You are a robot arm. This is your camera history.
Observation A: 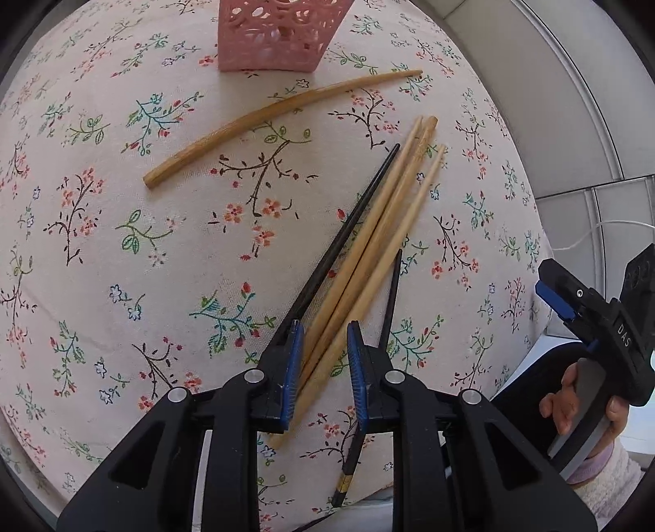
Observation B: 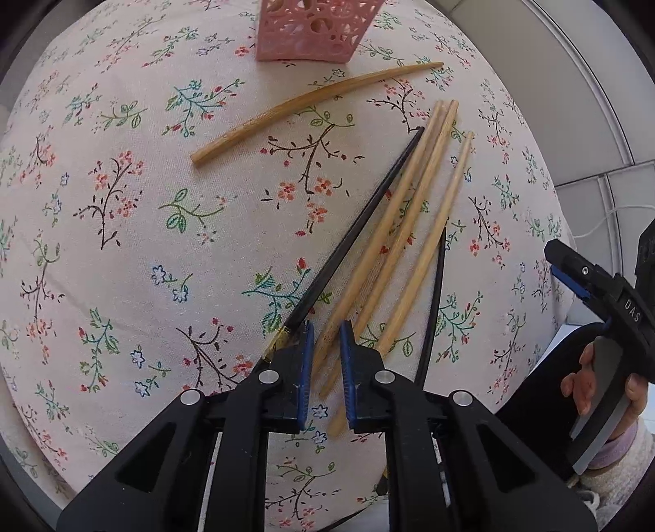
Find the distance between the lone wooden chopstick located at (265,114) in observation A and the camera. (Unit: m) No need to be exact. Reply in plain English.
Maybe 0.12 metres.
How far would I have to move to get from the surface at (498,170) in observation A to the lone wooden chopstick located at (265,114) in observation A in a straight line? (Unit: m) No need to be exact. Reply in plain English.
It comes to 0.22 metres.
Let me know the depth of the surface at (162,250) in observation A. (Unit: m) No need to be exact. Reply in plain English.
Somewhere near 0.11 metres.
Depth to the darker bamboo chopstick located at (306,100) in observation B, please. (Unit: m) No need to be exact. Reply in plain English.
It's 0.12 metres away.
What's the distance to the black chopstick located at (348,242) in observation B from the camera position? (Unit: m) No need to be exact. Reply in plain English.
Close to 0.13 metres.
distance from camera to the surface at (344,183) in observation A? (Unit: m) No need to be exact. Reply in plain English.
0.14 metres.
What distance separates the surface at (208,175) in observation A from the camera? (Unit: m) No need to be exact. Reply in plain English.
Maybe 0.12 metres.
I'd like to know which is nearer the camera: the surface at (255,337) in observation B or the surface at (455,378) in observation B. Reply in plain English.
The closer one is the surface at (255,337) in observation B.
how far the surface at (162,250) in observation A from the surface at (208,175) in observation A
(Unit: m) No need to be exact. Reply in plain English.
I get 0.05 metres.
